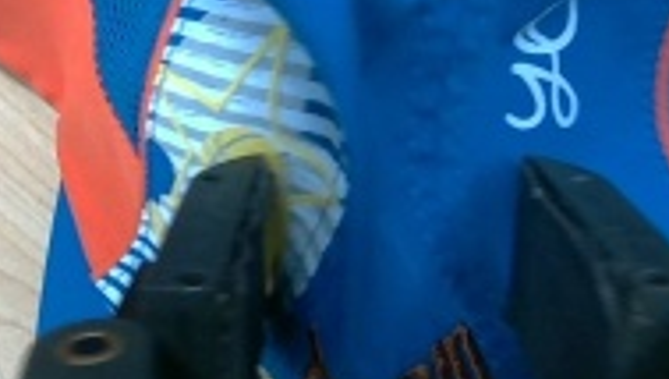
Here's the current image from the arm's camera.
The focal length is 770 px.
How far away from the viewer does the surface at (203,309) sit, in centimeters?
~7.0 cm.
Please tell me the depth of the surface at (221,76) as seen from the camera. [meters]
~0.094 m.
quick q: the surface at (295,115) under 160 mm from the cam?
Yes.
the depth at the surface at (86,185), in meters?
~0.135 m.
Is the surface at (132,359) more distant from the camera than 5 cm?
Yes.
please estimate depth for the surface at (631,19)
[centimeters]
~10.3 cm.
